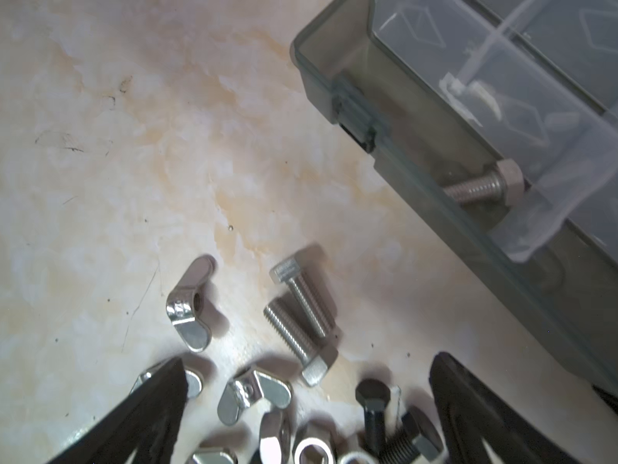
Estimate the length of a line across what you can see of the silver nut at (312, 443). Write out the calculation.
Real size: about 2.2 cm
Opposite edges: (295, 443), (333, 443)
Apparent size = 333 - 295 = 38 px
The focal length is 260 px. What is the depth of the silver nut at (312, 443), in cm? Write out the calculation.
Depth = focal length * real size / apparent size = 260 * 2.2 / 38 = 15.1 cm
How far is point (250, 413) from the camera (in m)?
0.17
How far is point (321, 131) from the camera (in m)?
0.18
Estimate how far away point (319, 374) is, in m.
0.15
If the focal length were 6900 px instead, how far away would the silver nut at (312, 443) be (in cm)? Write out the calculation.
Depth = focal length * real size / apparent size = 6900 * 2.2 / 38 = 399.5 cm
